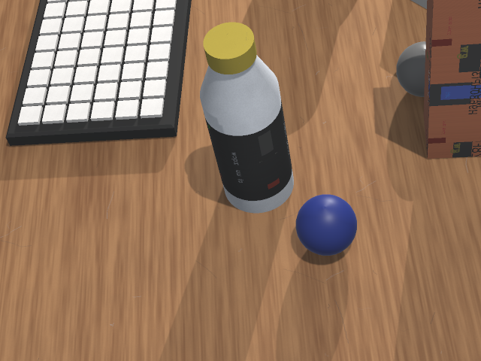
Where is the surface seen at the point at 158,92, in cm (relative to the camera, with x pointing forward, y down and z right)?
(68.8, -6.7, -6.2)

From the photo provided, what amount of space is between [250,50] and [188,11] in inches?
9.30

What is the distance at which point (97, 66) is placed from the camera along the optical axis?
718 mm

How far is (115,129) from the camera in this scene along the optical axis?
677 millimetres

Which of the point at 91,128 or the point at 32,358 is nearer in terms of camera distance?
the point at 32,358

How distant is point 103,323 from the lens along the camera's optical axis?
59.6 cm

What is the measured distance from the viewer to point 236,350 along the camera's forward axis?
22.47 inches

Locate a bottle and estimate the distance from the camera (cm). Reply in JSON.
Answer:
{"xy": [245, 120], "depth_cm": 55.1}

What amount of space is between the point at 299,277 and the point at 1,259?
0.210 meters

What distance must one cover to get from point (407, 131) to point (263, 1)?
183mm

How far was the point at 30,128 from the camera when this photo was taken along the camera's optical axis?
689 mm

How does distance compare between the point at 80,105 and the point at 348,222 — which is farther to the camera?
the point at 80,105

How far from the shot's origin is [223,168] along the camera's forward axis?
602mm

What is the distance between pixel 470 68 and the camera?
22.11 inches

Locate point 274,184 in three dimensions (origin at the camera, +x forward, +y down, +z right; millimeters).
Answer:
(610, 3, 23)

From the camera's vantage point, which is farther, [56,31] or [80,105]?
[56,31]

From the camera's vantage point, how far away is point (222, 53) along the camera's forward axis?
0.525m

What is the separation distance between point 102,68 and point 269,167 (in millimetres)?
189
